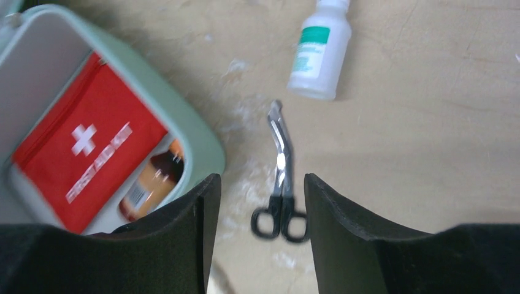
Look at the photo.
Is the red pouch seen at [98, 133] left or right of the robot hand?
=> Left
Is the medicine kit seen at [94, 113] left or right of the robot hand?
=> Left
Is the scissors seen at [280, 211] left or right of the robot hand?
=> Right
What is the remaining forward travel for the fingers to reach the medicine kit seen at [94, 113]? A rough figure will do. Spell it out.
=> One hundred thirty-three millimetres
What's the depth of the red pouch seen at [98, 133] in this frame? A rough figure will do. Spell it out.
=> Two hundred eighty-nine millimetres
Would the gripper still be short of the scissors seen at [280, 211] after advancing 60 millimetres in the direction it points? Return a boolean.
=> False
